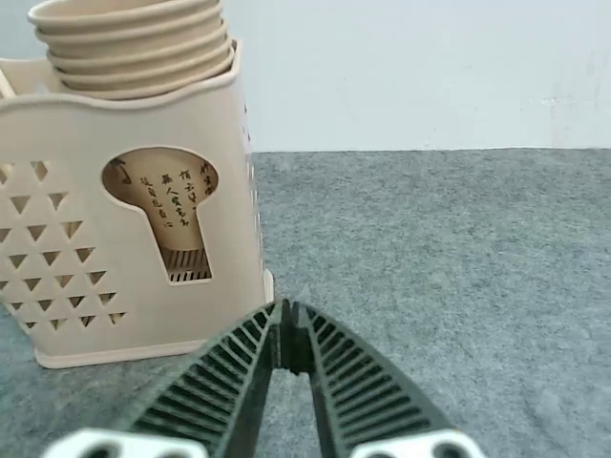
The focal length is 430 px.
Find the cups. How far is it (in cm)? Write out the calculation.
Location: (134, 43)
Opposite edges: (48, 50), (231, 50)
Size in pixels = 231 - 48 = 183 px
Real size ≈ 6.7 cm
Depth = focal length × real size / size in pixels = 430 × 6.7 / 183 = 15.7 cm
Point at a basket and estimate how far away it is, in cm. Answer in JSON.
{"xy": [143, 219], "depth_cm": 19.7}
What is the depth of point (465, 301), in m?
0.281
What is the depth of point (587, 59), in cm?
39.8
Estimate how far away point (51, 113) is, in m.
0.161
